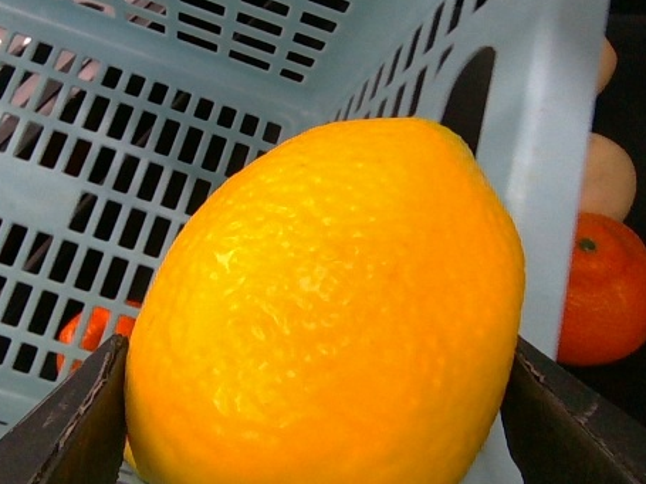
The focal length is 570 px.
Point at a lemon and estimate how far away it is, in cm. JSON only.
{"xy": [324, 339], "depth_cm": 7.4}
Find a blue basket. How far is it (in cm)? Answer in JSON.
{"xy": [46, 63], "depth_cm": 30.9}
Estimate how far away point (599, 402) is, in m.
0.077
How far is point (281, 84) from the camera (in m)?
0.316
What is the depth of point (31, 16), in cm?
30.3
